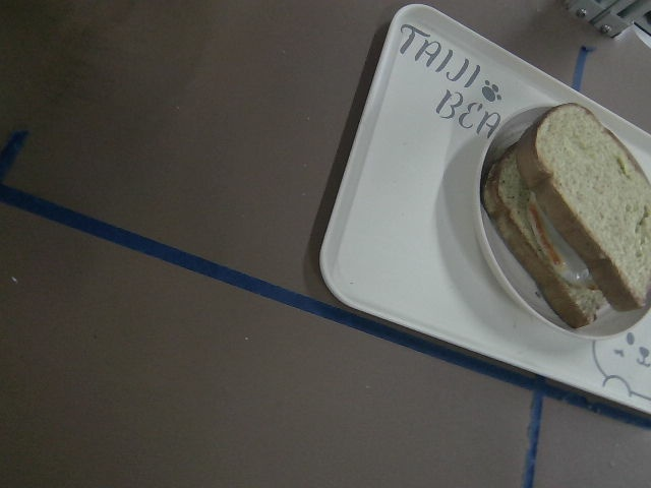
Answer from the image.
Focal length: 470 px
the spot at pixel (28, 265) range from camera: 27.1 cm
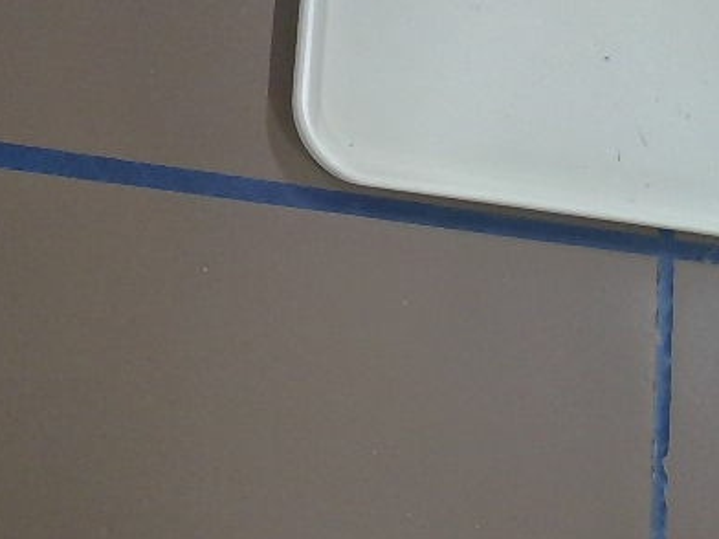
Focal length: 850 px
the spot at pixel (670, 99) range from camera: 43.6 cm
